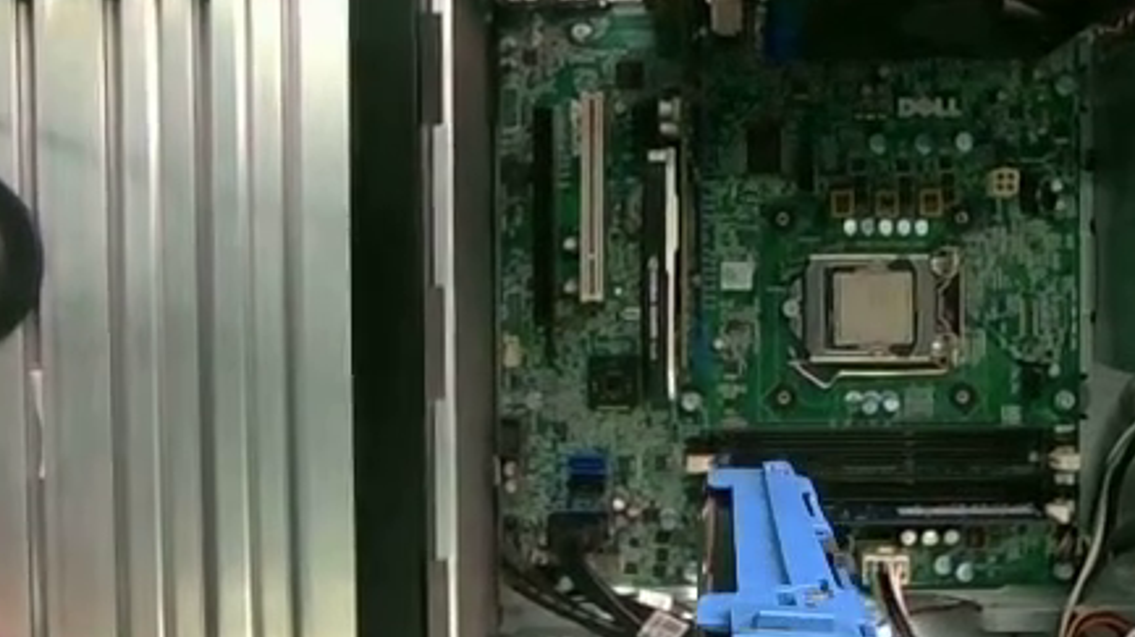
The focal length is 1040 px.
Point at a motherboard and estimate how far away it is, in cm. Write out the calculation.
Pixel: (808, 266)
Edge pixels: (500, 295), (1077, 300)
Size in the image = sqrt((1077 - 500)^2 + (300 - 295)^2) = 577 px
Actual size: about 24.2 cm
Distance from the camera = focal length * actual size / size in the image = 1040 * 24.2 / 577 = 43.6 cm
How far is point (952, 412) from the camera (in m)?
0.43
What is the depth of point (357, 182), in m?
0.28
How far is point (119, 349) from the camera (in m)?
0.46
